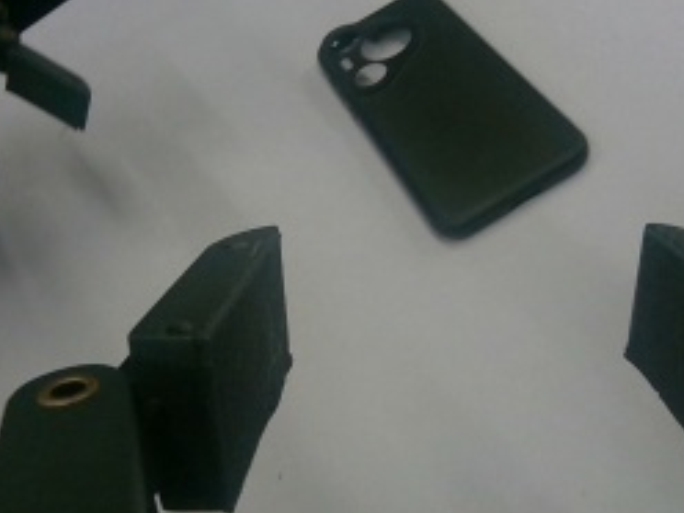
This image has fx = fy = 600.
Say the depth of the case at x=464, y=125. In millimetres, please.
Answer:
277mm
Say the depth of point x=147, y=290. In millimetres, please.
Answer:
311mm
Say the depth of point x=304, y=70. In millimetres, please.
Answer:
362mm
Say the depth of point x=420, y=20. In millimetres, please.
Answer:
332mm
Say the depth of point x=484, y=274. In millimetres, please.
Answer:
242mm
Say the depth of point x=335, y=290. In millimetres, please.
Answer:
266mm
